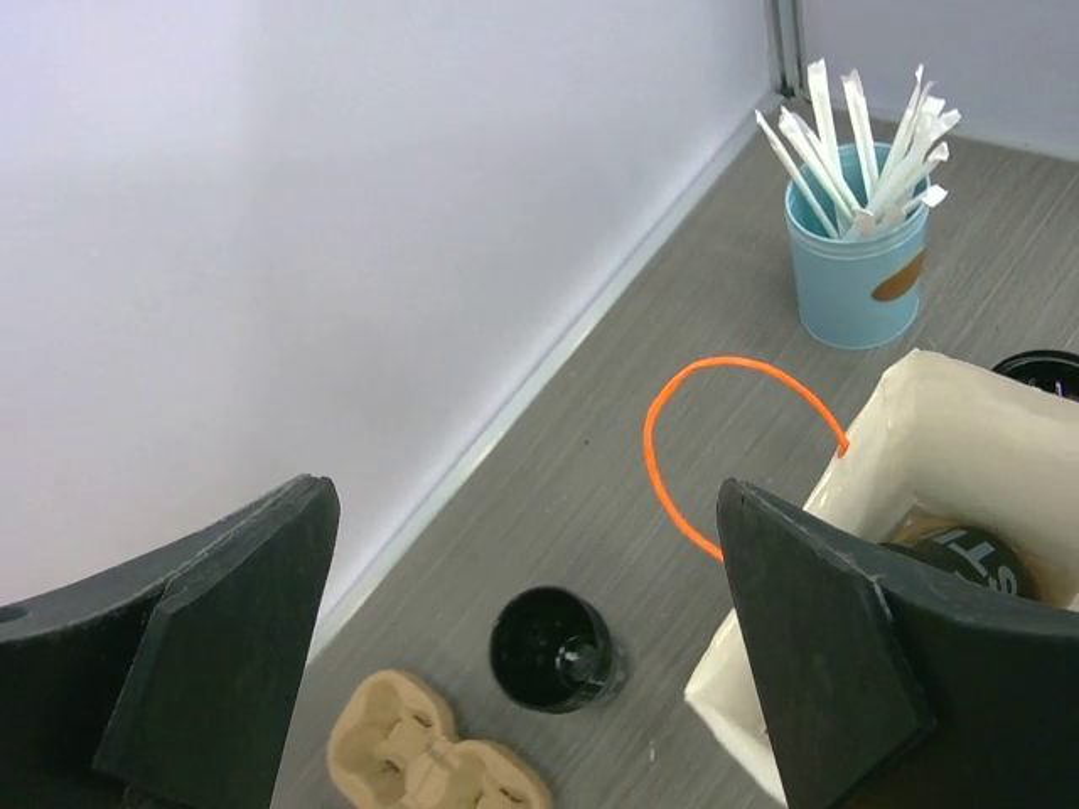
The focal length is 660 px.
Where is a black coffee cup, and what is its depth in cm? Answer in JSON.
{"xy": [557, 656], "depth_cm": 56.5}
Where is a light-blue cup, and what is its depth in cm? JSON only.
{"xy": [848, 307], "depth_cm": 57.5}
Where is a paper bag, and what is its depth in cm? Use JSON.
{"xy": [968, 445], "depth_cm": 35.9}
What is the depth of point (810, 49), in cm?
78.6
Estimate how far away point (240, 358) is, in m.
0.537
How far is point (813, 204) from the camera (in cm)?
56.3
